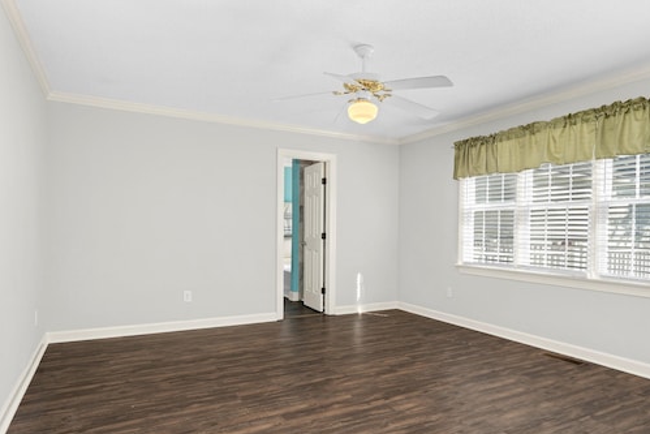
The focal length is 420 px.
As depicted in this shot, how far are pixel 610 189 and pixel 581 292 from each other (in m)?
1.00

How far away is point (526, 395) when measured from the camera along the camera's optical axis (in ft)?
9.95

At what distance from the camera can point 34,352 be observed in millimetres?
3767

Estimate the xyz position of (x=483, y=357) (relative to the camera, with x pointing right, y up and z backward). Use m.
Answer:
(1.53, -1.35, -3.95)

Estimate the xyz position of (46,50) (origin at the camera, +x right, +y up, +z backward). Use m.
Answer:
(-2.15, 1.28, -3.44)

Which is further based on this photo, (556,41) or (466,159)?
(466,159)

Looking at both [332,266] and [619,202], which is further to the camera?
[332,266]

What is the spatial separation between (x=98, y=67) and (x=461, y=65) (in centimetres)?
308

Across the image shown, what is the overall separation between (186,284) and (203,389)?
6.79ft

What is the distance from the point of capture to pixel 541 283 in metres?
4.31

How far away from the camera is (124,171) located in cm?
485

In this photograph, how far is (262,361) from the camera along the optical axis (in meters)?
3.88

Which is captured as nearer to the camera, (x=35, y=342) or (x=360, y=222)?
(x=35, y=342)

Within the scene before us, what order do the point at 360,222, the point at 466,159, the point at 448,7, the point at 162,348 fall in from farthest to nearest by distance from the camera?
the point at 360,222 > the point at 466,159 > the point at 162,348 > the point at 448,7

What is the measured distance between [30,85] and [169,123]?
160 cm

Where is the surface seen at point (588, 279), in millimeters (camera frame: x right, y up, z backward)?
(2478, -589, -3863)

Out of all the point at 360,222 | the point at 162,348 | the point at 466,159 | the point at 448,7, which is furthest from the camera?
the point at 360,222

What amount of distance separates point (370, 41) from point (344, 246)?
11.4 ft

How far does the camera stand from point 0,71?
102 inches

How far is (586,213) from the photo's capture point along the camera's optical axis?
3.94m

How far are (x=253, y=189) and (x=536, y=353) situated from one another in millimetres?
3724

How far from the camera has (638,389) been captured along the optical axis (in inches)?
123

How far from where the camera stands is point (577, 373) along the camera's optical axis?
3493mm
